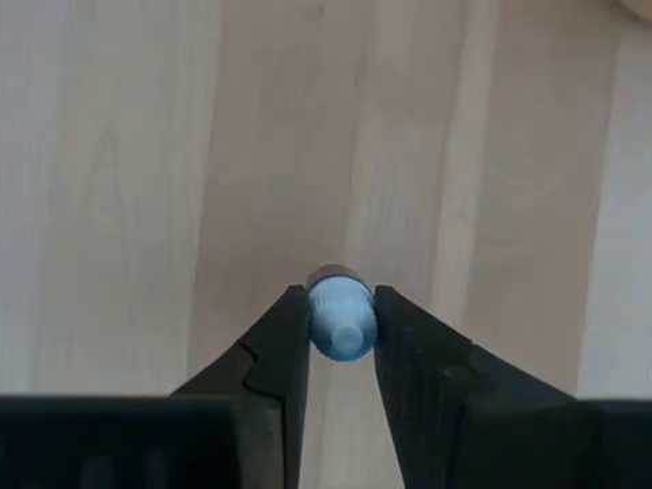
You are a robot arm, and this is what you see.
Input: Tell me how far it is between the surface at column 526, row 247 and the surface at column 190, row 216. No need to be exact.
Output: Approx. 0.12 meters.
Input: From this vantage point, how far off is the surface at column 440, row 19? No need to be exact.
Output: Approx. 0.15 meters.
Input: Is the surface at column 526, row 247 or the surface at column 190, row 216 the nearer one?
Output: The surface at column 190, row 216.
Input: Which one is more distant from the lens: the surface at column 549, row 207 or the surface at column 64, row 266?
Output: The surface at column 549, row 207.
